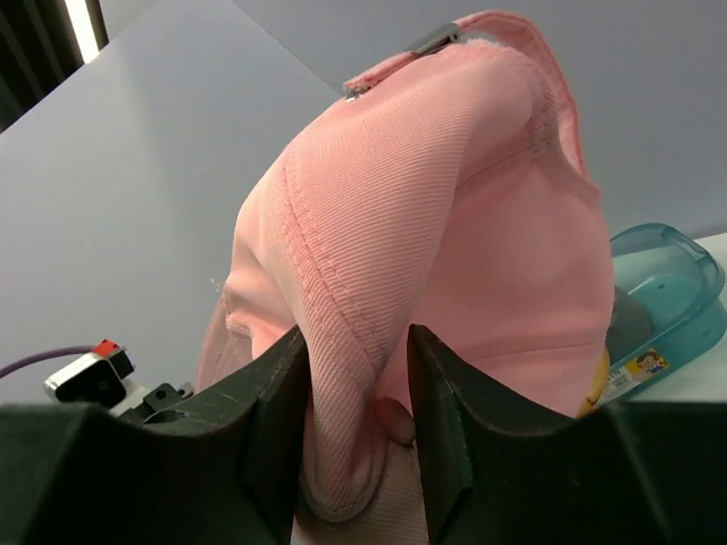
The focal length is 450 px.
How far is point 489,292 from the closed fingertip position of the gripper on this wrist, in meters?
0.058

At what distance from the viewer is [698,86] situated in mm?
529

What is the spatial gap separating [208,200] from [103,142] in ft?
0.623

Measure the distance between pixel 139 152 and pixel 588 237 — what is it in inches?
29.15

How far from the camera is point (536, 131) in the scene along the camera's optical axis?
0.170 meters

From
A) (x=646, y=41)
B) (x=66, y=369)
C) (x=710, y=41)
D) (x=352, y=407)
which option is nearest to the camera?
(x=352, y=407)

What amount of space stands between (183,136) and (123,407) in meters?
0.548

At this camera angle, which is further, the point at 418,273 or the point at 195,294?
the point at 195,294

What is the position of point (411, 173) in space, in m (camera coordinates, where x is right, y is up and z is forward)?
(0.014, 0.027, 0.123)

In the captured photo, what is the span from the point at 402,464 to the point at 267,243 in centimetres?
7.3

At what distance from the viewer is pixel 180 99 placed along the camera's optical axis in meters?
0.776

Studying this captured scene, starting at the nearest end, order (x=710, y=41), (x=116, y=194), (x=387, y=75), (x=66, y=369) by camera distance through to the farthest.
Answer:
(x=387, y=75) → (x=66, y=369) → (x=710, y=41) → (x=116, y=194)

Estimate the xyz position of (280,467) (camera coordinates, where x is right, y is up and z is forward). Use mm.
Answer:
(-17, -42, 94)

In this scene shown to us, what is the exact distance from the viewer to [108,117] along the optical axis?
0.735m

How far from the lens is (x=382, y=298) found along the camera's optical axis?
0.375 feet

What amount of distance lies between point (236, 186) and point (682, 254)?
684mm

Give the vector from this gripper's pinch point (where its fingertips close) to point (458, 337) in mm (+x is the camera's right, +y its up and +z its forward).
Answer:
(39, -6, 19)

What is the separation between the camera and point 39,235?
669mm

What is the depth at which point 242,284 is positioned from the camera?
175 millimetres

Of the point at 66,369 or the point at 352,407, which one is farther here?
the point at 66,369

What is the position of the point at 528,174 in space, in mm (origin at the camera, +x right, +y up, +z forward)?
(67, 38, 177)

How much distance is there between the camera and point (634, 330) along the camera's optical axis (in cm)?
57.9

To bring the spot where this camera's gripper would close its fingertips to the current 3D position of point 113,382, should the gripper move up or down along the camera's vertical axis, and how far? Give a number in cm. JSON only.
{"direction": "down", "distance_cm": 6.9}

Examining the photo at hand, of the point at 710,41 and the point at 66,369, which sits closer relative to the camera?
the point at 66,369

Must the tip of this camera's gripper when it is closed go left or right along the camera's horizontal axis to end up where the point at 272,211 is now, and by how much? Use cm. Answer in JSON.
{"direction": "left", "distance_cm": 2.3}

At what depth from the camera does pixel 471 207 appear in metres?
0.167

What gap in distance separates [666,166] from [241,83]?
708 millimetres
